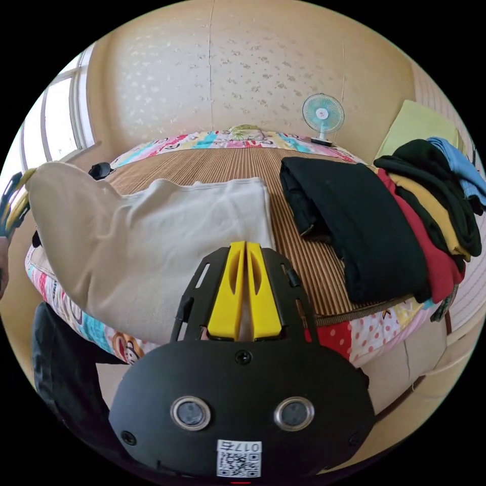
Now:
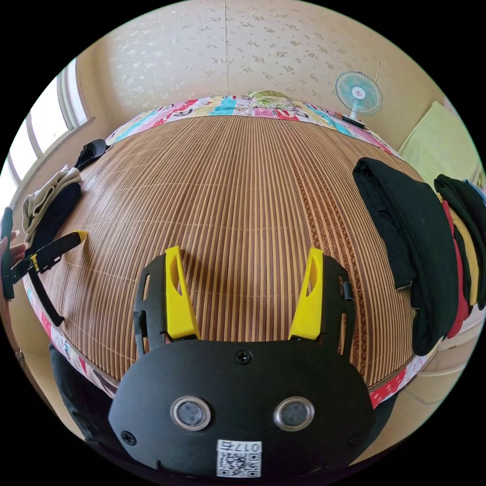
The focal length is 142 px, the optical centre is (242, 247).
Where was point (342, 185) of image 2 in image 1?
[267, 182]
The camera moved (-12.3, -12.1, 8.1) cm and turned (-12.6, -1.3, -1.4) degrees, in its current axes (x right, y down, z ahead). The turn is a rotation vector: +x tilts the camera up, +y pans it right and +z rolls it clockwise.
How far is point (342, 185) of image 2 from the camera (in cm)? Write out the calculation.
In image 1: (267, 182)
Lens distortion: too large to triangulate
Estimated depth: about 22.8 cm
